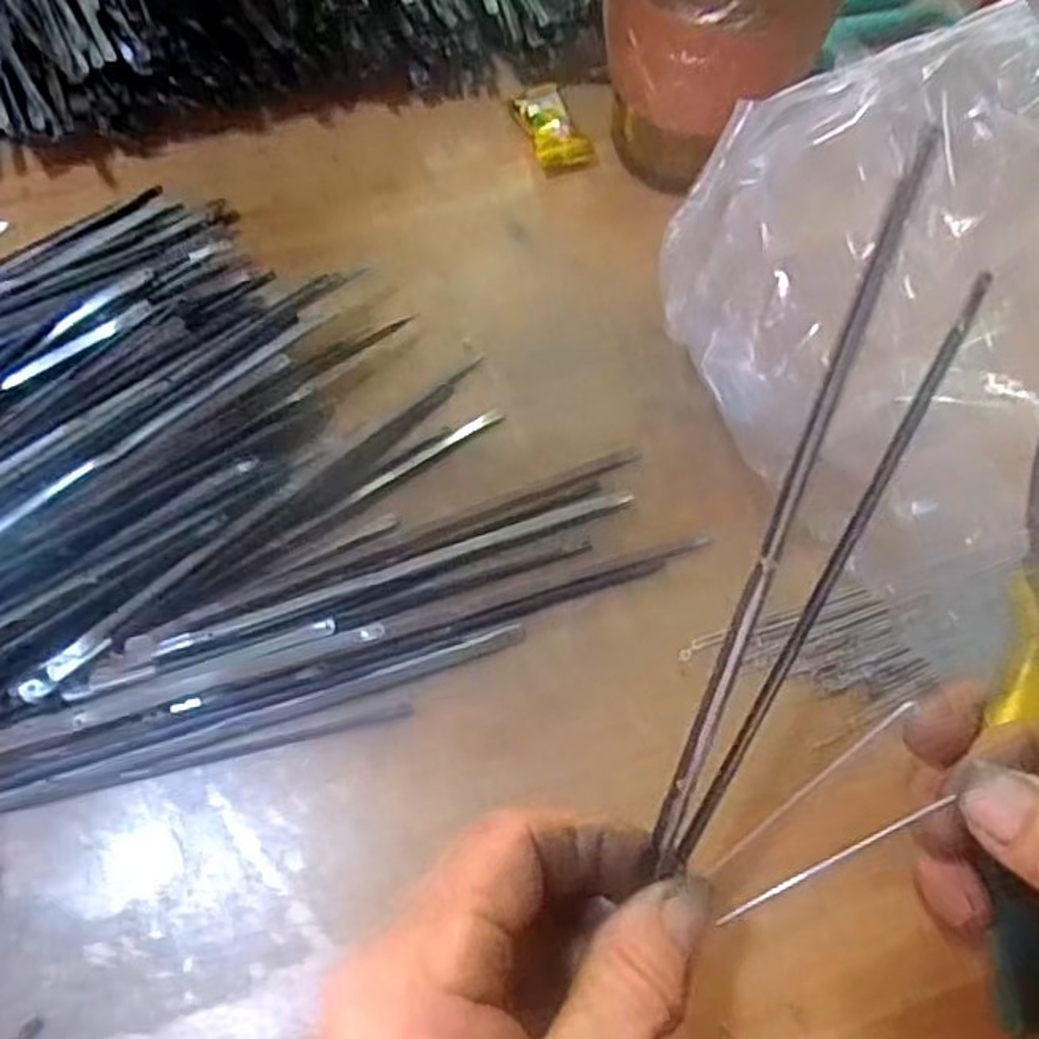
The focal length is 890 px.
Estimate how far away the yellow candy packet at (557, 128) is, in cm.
39.3
